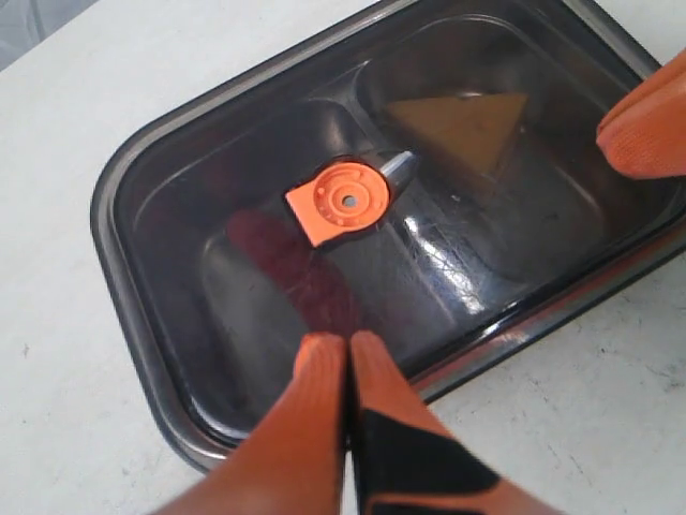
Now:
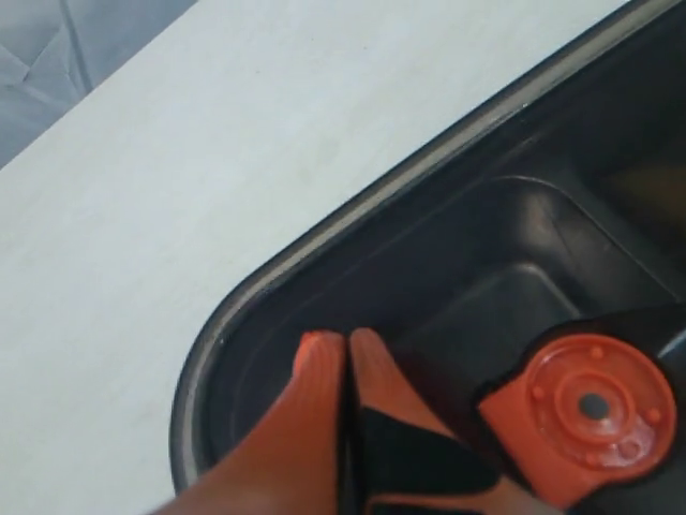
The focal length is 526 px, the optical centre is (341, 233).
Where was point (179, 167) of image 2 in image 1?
[128, 124]
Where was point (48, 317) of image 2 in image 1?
[24, 223]
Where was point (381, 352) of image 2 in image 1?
on the gripper
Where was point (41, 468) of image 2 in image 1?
[15, 318]
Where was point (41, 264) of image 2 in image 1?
[20, 188]
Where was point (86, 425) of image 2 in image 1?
[49, 290]
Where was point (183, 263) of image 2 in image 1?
hidden
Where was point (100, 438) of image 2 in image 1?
[59, 297]
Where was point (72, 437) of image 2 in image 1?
[39, 298]
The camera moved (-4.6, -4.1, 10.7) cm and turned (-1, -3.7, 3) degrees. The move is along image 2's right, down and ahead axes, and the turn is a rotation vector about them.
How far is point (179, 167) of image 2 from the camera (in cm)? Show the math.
In image 1: (128, 124)
Lens distortion: small
Without the rotation = (128, 124) rotated by (1, 3.7, -3) degrees = (160, 127)
Disparity in y = 127 - 167 = -40 px
Pixels from centre = 127 - 233 = -106 px
Depth = (focal length × move down - pixels from centre × move ahead) / disparity = (526 × (-4.1) - (-106) × 10.7) / (-40) = (-2156.6 - (-1134.2)) / (-40) = -1022.4 / (-40) = 25.6 cm
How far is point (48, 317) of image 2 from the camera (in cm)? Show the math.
In image 1: (24, 223)
Lens distortion: small
Without the rotation = (24, 223) rotated by (1, 3.7, -3) degrees = (68, 229)
Disparity in y = 229 - 317 = -88 px
Pixels from centre = 229 - 233 = -4 px
Depth = (focal length × move down - pixels from centre × move ahead) / disparity = (526 × (-4.1) - (-4) × 10.7) / (-88) = (-2156.6 - (-42.8)) / (-88) = -2113.8 / (-88) = 24.0 cm
